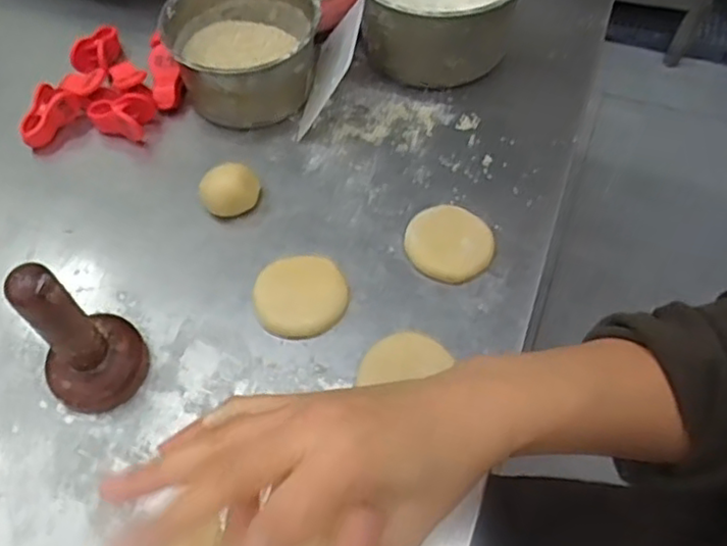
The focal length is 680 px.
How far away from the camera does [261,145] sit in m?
0.584

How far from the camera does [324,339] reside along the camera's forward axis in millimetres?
488

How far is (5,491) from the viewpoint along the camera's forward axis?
42.9cm

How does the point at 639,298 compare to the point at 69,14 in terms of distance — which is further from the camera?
the point at 639,298

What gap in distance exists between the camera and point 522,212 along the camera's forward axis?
54.8cm

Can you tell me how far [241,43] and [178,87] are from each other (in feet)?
0.230

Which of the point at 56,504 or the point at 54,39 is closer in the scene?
the point at 56,504

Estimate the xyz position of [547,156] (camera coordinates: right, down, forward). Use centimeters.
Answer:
(15.3, -9.9, 59.2)

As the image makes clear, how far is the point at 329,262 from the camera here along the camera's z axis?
1.697ft

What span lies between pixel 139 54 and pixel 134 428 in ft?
1.266

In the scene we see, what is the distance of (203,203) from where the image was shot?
1.762 feet

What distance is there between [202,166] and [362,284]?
0.588ft

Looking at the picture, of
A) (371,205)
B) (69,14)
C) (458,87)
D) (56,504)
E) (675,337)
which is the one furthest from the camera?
(69,14)

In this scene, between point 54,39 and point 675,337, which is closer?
point 675,337

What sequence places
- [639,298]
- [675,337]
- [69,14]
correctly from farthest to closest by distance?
[639,298]
[69,14]
[675,337]

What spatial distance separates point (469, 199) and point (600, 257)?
3.914 feet

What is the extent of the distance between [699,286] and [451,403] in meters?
1.523

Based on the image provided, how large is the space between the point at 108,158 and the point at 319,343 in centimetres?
25.8

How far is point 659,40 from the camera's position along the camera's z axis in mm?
1807

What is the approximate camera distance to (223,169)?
1.741ft

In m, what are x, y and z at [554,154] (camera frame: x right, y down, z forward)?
(0.159, -0.101, 0.593)

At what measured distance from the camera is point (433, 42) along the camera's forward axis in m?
0.575

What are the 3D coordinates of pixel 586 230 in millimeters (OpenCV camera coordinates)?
(516, -103, 1652)
